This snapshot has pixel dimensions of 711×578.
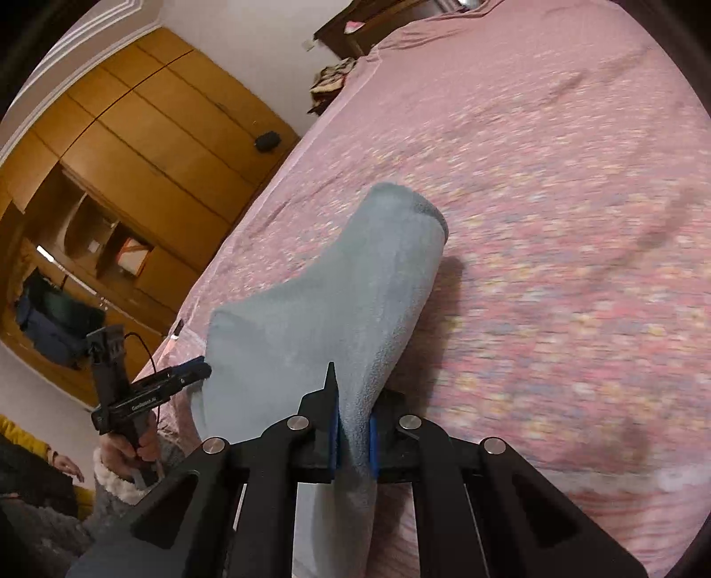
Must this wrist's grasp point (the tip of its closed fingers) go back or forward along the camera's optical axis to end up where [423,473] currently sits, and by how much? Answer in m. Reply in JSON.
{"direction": "back", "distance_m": 0.072}

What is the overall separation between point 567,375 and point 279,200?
0.545 metres

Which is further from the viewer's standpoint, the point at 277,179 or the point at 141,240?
the point at 141,240

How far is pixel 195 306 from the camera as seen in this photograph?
548mm

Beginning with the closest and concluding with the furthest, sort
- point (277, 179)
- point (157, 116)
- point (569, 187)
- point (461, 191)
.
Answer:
point (569, 187), point (461, 191), point (277, 179), point (157, 116)

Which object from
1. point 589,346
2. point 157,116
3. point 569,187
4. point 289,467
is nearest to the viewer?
point 289,467

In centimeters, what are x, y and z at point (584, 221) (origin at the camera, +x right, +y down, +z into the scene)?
(13.5, -4.6, 11.7)

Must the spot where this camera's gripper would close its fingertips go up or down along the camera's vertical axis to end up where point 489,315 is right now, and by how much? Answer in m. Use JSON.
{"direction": "up", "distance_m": 0.028}

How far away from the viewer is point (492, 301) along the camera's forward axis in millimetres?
138

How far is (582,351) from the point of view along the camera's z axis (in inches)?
3.70

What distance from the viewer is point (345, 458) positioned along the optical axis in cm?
8.4

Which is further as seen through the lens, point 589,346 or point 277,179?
point 277,179

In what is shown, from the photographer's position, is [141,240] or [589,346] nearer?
[589,346]

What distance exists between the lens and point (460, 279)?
0.159 m

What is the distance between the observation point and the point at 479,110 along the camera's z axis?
0.758ft

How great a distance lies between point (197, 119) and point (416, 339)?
2.390 metres

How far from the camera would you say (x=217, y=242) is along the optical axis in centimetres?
173.3

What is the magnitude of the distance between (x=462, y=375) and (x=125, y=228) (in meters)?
2.110

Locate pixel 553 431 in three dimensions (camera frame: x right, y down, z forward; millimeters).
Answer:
(85, 57, 85)

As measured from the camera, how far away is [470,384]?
0.122 metres

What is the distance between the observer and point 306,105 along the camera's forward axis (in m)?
1.944

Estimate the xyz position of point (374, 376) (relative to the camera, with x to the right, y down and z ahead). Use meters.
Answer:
(0.007, 0.028, 0.097)

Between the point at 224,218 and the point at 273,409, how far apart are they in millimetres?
1940

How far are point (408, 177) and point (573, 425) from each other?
0.805 ft

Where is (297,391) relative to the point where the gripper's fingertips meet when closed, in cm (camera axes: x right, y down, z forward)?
(-3.8, 2.3, 3.7)

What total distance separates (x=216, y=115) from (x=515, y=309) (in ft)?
8.144

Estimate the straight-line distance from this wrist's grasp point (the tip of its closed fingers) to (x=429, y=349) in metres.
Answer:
0.044
